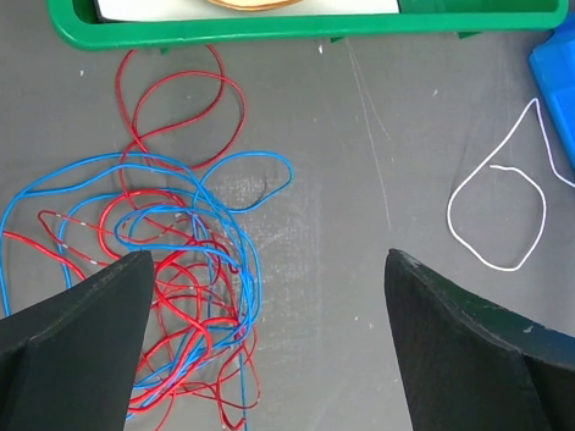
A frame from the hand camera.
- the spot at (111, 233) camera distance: 29 centimeters
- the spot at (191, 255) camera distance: 32 centimeters
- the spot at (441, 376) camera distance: 10 centimeters
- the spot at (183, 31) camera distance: 24 centimeters
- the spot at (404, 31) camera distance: 31 centimeters
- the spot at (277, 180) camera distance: 35 centimeters
